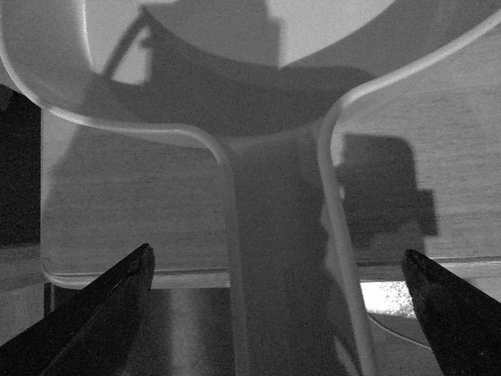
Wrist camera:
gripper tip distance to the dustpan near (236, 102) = 3.5 inches
